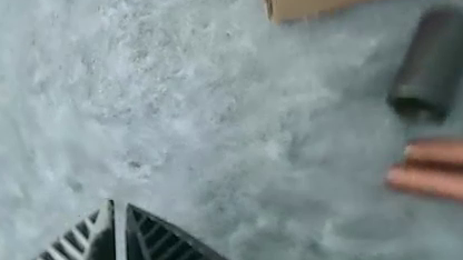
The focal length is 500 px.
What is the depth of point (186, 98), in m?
0.183
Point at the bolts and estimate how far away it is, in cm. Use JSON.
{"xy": [459, 185], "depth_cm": 13.7}
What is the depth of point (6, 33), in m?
0.224
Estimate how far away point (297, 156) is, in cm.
16.2
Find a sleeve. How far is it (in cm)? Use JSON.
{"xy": [433, 63], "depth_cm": 14.8}
